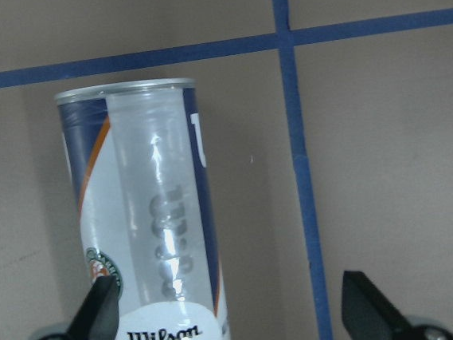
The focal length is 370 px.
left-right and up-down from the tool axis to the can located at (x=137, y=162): left 0.041 meters, up 0.051 meters
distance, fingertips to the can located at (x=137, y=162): 0.068 meters
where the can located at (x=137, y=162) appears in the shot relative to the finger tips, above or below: above
